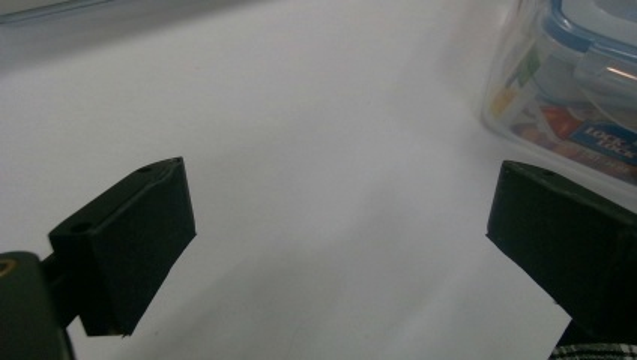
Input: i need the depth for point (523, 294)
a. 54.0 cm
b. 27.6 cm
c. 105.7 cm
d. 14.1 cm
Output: d
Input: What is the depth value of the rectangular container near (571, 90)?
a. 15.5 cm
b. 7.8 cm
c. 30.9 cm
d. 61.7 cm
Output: a
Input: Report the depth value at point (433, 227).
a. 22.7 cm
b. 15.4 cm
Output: b
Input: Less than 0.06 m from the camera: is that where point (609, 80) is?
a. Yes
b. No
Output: b
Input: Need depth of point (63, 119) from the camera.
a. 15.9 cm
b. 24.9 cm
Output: a
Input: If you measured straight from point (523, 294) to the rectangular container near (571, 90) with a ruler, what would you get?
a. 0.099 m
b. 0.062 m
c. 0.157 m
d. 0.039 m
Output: a
